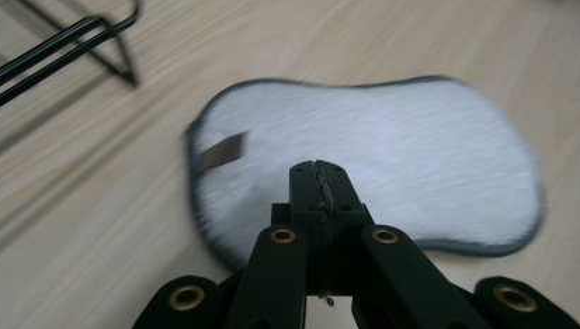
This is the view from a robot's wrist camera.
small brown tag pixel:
x=222, y=151
